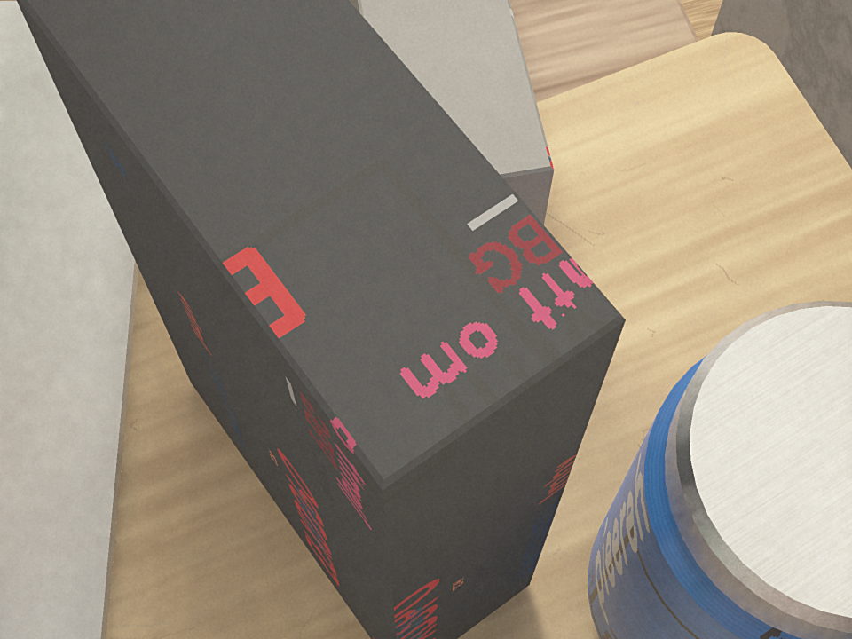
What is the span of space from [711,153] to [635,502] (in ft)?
0.518

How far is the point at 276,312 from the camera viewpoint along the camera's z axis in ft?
0.556

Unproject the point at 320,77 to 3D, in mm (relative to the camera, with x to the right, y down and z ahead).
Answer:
(-15, -35, 184)

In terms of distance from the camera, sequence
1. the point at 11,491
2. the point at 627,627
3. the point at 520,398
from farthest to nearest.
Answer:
the point at 11,491
the point at 627,627
the point at 520,398

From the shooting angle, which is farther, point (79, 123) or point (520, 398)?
point (79, 123)

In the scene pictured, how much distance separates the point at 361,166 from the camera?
0.585 feet

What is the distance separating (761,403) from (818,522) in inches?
0.87

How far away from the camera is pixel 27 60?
37.7 centimetres

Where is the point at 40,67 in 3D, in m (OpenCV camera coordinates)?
(-0.113, -0.074, 0.376)

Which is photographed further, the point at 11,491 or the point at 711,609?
the point at 11,491

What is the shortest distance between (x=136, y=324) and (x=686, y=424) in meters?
0.180

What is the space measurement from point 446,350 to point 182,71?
0.188 feet

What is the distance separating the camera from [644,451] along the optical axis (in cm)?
24.1

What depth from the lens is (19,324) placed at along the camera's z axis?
34.3 cm

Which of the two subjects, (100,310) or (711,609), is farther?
(100,310)

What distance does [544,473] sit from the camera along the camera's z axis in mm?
218

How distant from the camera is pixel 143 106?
18.2 cm

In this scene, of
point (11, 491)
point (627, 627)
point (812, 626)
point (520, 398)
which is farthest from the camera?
point (11, 491)

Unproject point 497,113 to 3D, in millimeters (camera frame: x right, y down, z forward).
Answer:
(18, -52, 325)

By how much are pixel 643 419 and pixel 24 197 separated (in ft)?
0.594

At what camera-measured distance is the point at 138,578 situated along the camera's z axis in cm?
32.1

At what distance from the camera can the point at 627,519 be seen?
0.255 meters

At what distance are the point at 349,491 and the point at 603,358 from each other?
0.042 meters
